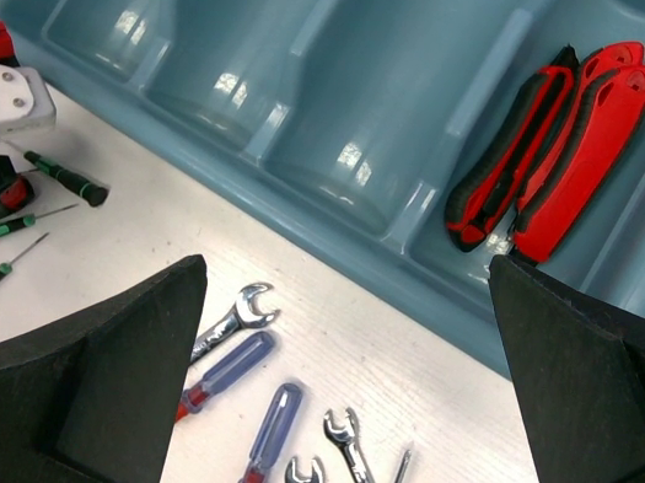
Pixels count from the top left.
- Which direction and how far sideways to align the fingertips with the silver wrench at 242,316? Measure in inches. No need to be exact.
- 3 inches to the left
